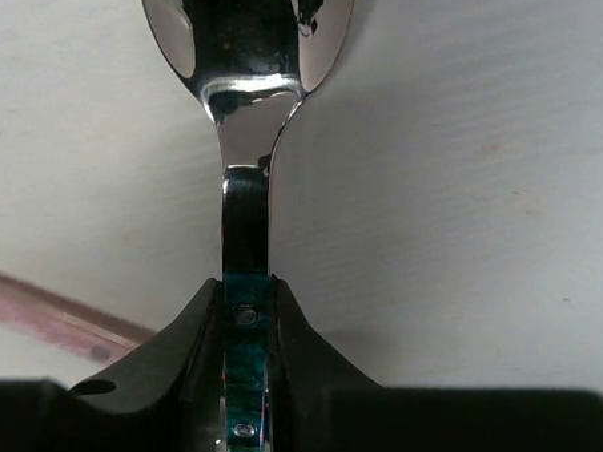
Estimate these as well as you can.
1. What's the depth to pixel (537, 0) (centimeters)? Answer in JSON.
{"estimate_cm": 11.1}
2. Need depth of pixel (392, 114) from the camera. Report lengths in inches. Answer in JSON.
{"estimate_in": 5.0}
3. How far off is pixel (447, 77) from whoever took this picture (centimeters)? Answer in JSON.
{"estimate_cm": 12.0}
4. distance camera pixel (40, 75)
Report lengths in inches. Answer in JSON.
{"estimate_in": 5.0}
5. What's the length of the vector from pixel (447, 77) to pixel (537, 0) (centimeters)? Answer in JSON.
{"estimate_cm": 2.3}
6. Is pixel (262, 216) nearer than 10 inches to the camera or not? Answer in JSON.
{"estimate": true}
